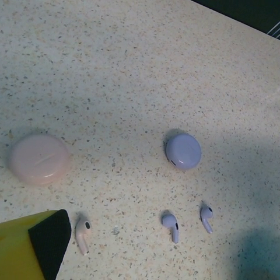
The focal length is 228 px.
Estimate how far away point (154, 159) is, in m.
0.29
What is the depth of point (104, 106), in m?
0.28
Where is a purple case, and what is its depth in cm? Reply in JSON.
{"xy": [183, 151], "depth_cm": 29.0}
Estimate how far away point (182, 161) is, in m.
0.29
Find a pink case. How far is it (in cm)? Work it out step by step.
Pixel: (39, 159)
Opposite edges: (39, 134), (39, 184)
Apparent size = 184 - 134 = 50 px
True size ≈ 4.7 cm
Distance from the camera = focal length * true size / apparent size = 228 * 4.7 / 50 = 21.4 cm
